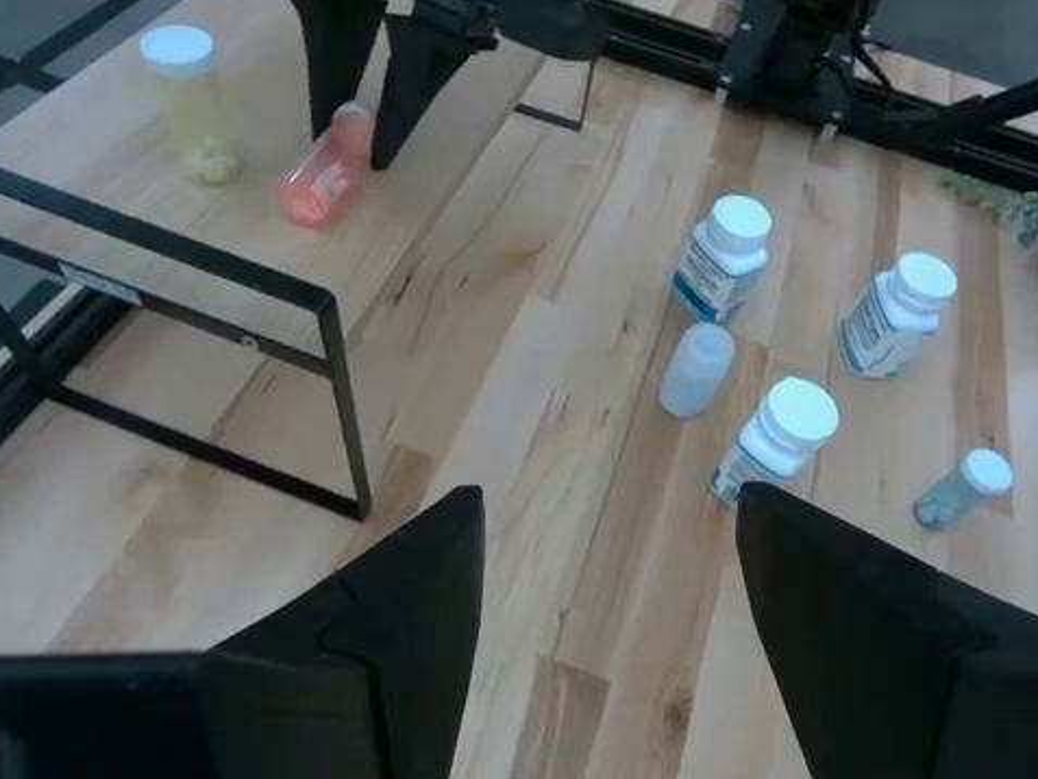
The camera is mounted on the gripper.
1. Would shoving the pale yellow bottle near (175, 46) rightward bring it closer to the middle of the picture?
yes
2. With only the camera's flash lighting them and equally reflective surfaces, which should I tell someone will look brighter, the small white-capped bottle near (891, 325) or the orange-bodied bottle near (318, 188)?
the orange-bodied bottle
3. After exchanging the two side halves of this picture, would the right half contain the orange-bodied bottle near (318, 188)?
yes
